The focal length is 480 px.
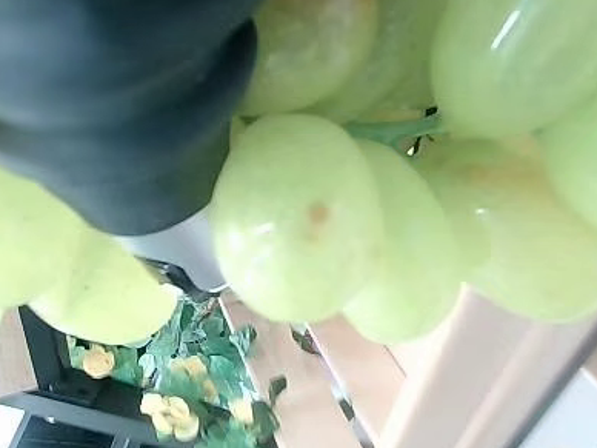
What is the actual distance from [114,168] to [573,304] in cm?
8.1

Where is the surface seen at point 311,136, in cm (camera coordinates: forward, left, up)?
(7.3, -0.2, 1.3)

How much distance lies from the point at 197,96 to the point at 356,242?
1.20 inches

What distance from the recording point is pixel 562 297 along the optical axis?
8.8 cm

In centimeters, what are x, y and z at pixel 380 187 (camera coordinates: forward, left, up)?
(8.2, -1.4, 0.6)

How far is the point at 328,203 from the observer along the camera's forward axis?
0.070 meters

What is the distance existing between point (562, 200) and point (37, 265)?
0.301 feet

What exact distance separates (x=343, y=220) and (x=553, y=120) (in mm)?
36

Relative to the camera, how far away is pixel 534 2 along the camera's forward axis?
63mm

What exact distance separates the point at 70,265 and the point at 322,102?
58mm

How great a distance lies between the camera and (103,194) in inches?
2.56

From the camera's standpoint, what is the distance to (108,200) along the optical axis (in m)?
0.066

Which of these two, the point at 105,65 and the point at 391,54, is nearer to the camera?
the point at 105,65

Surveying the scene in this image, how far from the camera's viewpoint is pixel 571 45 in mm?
65

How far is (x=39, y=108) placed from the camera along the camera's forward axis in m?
0.053

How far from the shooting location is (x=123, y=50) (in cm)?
4.9

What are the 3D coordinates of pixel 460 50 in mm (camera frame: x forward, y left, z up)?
(72, -24, 26)

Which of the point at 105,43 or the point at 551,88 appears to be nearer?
the point at 105,43

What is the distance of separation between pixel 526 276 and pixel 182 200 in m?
0.062

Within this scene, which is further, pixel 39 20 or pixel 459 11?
pixel 459 11

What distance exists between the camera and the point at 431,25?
83 millimetres
